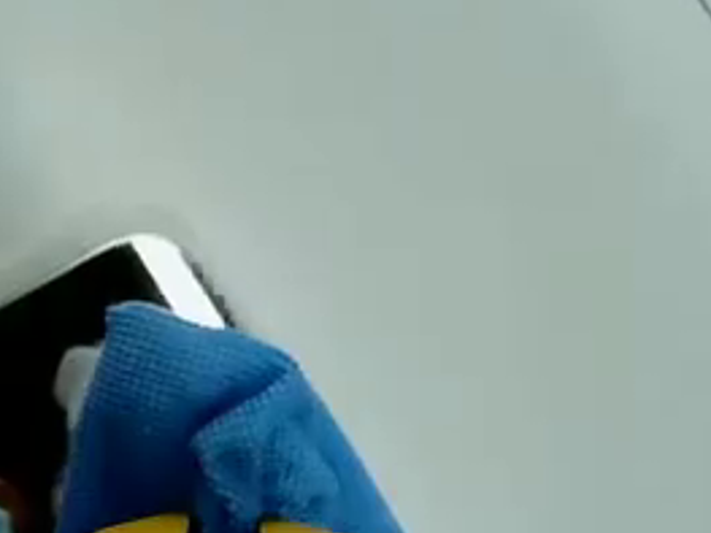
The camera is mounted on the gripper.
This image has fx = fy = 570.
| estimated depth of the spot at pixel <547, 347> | 6.9 inches |
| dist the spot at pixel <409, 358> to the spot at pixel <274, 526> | 2.7 inches |
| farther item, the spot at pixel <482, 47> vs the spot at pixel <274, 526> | the spot at pixel <482, 47> |
